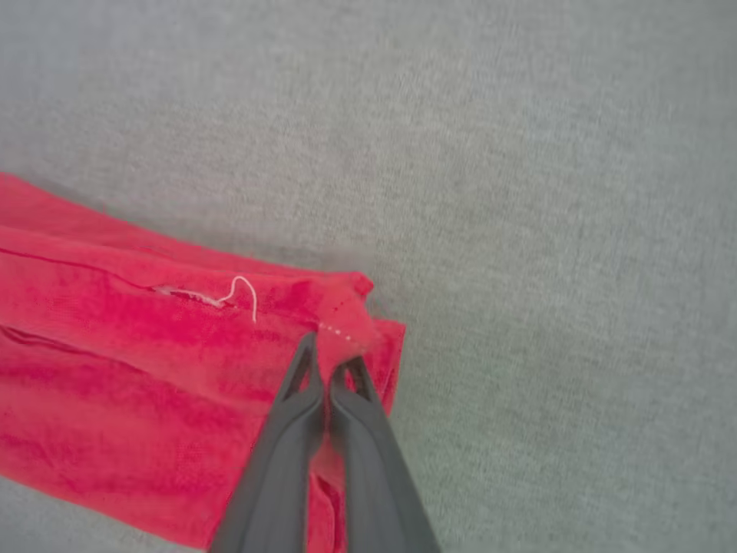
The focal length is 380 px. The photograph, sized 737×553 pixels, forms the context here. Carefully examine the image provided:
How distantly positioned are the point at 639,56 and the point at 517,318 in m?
0.153

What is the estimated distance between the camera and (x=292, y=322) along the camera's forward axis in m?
0.144

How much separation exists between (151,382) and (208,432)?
0.032 meters

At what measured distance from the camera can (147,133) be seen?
18.7 cm

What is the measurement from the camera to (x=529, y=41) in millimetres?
202

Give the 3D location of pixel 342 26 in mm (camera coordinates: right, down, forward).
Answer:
(-14, -135, 202)

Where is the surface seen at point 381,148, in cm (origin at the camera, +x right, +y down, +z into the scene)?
(0.6, -6.2, 18.5)

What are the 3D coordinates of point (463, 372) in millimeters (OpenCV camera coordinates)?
(40, 41, 168)

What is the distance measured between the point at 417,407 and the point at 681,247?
13.7 centimetres

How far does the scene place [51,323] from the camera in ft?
0.487

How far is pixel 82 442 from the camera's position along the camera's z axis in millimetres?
147

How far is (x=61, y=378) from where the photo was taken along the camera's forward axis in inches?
5.90

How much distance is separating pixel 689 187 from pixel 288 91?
0.642 feet

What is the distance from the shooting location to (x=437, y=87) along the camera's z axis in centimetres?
19.3

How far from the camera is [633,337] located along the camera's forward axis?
17.2 cm

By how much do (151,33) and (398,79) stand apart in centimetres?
14.5

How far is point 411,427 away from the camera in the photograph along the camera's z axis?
6.48 inches

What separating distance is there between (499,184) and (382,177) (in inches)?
2.11
